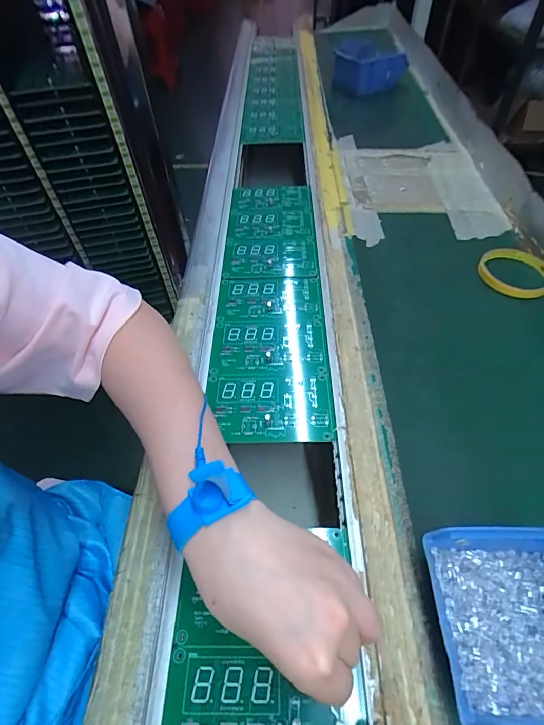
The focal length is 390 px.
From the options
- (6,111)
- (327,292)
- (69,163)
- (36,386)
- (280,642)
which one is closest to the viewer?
(280,642)

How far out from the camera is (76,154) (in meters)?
0.736

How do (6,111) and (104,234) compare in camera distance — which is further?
(104,234)

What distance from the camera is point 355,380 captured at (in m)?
0.395

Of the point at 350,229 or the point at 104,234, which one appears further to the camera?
the point at 104,234

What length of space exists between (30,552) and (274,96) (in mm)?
1133

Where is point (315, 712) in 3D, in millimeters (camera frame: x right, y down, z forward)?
(28, 220, 246)

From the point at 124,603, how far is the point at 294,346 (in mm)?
281

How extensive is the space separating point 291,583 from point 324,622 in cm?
2.3

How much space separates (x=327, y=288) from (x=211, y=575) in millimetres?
365

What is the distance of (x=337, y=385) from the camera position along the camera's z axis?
39.7cm

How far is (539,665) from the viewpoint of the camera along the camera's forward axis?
24.0 centimetres

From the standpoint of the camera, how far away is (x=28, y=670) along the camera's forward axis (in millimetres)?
294

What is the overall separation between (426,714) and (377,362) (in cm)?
27.3

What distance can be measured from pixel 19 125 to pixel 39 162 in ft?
0.218

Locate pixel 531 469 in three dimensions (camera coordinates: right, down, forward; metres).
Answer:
(0.232, 0.096, 0.349)

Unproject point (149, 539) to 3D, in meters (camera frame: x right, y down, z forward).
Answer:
(-0.096, 0.138, 0.305)

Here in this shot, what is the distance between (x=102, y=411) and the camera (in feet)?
2.828

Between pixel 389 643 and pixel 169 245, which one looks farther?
pixel 169 245

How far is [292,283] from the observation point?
51.5cm

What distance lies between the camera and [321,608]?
7.84 inches

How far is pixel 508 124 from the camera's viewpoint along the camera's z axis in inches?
87.00

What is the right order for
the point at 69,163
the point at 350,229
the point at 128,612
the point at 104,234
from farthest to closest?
the point at 104,234 > the point at 69,163 > the point at 350,229 > the point at 128,612
